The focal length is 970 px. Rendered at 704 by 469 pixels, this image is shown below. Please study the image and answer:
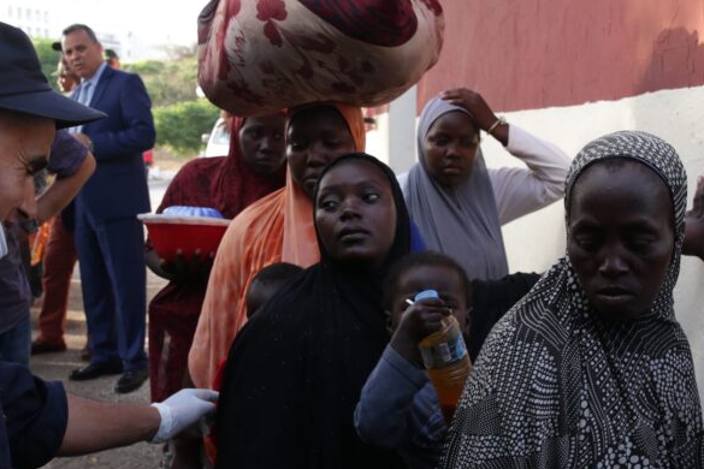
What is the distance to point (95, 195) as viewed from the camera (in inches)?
268

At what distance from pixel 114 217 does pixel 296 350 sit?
4.72 m

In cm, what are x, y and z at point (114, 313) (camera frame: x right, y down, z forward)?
(-173, 58, 710)

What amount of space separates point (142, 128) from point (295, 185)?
3881 mm

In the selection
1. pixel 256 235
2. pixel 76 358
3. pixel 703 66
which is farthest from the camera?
pixel 76 358

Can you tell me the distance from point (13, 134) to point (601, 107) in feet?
7.96

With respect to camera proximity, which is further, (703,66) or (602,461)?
(703,66)

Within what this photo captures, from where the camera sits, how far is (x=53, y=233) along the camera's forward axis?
7.85 metres

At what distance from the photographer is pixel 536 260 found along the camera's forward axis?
15.7ft

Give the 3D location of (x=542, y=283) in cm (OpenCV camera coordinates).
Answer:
(40, 10, 203)

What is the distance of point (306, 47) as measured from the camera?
2.77m

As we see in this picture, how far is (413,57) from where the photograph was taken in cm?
292

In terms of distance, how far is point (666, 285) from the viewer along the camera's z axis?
6.59 ft

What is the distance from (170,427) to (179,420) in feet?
0.15

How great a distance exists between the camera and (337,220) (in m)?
2.54

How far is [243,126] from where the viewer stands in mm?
4151

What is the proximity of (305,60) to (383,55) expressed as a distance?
23 cm

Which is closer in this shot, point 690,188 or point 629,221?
point 629,221

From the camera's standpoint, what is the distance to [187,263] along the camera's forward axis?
149 inches

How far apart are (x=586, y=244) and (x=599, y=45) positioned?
1863mm

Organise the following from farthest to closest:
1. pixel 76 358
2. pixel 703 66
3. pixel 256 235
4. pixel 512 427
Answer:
1. pixel 76 358
2. pixel 256 235
3. pixel 703 66
4. pixel 512 427

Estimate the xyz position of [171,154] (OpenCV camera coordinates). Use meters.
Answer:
(-6.95, -3.05, 37.87)

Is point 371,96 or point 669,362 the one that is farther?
point 371,96
